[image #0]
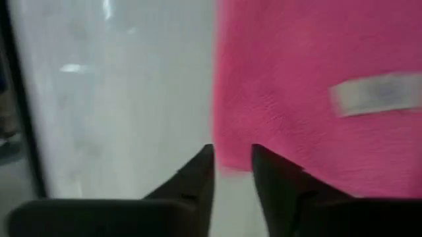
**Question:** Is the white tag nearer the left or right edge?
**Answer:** right

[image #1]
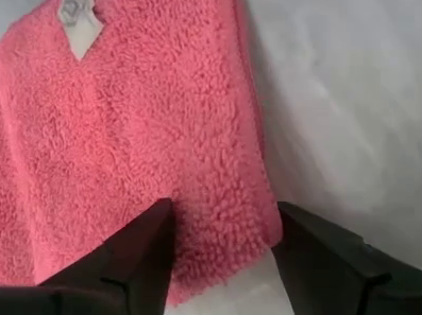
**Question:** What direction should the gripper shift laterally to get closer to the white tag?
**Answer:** left

